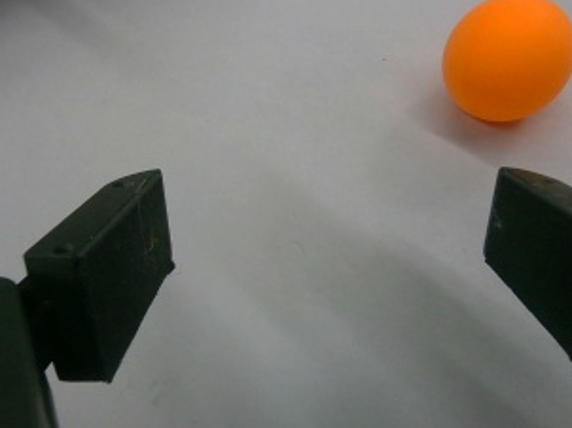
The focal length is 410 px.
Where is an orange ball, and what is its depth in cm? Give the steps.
Location: (512, 44)
Edges: (483, 5), (536, 110)
Span in the image = √((536 - 483)² + (110 - 5)²) = 118 px
Real span ≈ 3.7 cm
Distance = focal length × real span / span in the image = 410 × 3.7 / 118 = 12.9 cm
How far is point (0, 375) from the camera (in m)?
0.05
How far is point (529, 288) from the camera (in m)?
0.08
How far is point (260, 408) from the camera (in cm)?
12.1
